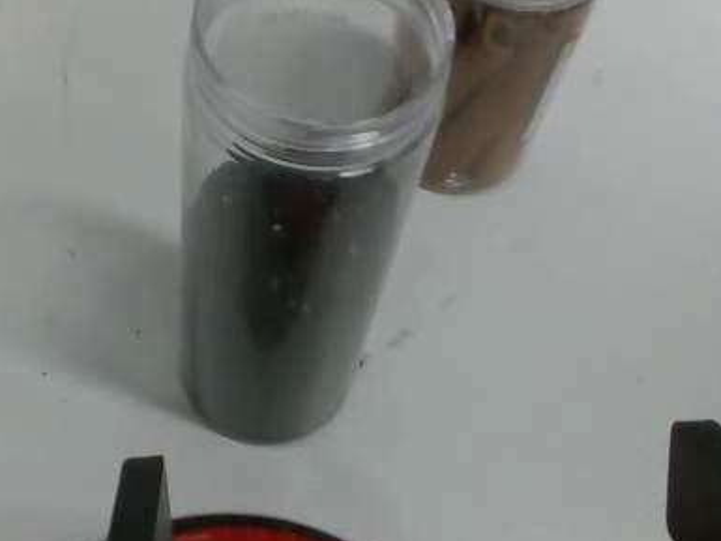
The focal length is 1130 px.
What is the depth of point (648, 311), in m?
0.436
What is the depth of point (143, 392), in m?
0.410
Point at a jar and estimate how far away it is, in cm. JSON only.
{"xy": [321, 32], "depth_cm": 27.5}
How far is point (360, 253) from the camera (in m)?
0.303
